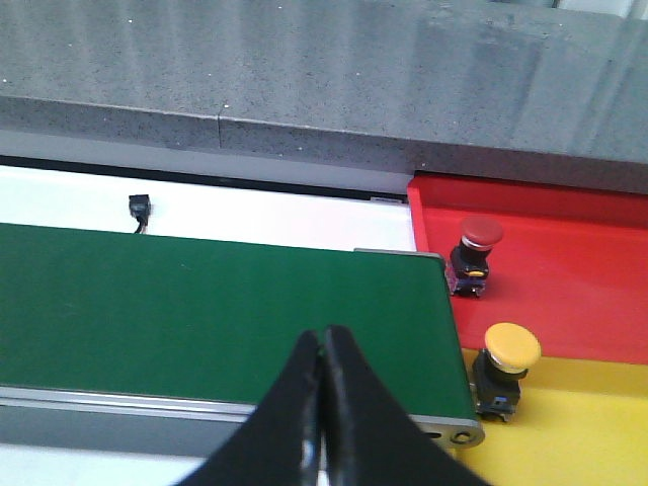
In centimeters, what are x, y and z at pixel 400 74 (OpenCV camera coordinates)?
(10.7, -21.2, 67.5)

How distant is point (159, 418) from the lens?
313 mm

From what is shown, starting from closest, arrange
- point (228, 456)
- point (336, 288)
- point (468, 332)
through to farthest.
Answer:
point (228, 456) < point (336, 288) < point (468, 332)

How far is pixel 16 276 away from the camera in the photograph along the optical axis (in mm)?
371

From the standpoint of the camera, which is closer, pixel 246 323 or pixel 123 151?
pixel 246 323

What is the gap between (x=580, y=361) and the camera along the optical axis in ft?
1.304

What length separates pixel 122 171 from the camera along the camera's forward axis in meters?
0.610

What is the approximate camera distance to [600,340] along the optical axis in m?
0.454

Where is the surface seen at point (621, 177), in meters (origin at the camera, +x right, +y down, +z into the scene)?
(0.325, -0.058, 0.546)

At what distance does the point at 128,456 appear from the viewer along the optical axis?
344mm

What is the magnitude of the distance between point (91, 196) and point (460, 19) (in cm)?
69.2

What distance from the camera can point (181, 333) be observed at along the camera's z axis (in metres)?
0.344

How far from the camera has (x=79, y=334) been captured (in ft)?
1.106

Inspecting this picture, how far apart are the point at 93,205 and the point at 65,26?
0.310 metres

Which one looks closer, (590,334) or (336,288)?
(336,288)

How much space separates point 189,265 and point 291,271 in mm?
80

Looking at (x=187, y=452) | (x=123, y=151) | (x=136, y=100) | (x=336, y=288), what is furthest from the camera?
(x=123, y=151)

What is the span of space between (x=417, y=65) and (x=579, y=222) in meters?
0.301

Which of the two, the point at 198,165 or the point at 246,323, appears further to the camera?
the point at 198,165

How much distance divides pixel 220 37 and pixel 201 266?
0.453 metres

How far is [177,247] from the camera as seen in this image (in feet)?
1.337

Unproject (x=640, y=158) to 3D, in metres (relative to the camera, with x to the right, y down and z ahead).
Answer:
(0.343, -0.078, 0.541)

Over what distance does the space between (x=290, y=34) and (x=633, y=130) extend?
480 millimetres
